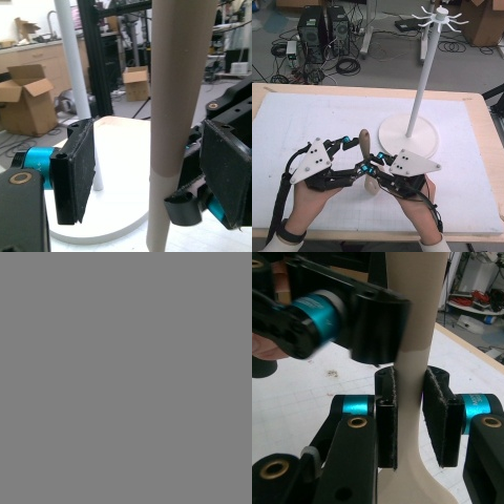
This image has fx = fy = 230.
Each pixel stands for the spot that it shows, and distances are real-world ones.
pixel (x=422, y=455) to pixel (x=460, y=312) straight line: 285 centimetres
pixel (x=303, y=445) to pixel (x=430, y=270) straight line: 26 centimetres
pixel (x=437, y=387) to pixel (x=461, y=284) straight line: 326 centimetres
distance from camera to pixel (x=451, y=347): 55 centimetres
lens-to-pixel (x=430, y=270) distance: 7 centimetres
